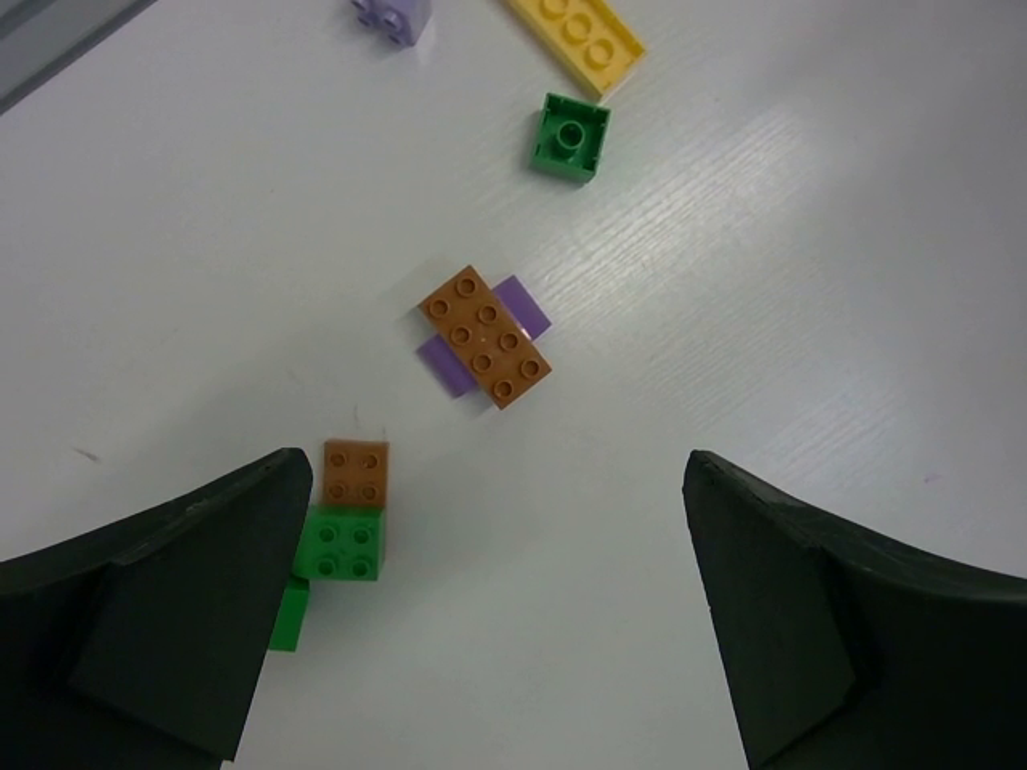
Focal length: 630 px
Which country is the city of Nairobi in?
Kenya
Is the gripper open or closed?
The gripper is open.
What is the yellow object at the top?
It is a yellow toy building brick.
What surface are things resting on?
They are on a smooth, whitish surface.
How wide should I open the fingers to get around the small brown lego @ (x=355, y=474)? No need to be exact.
about 3cm
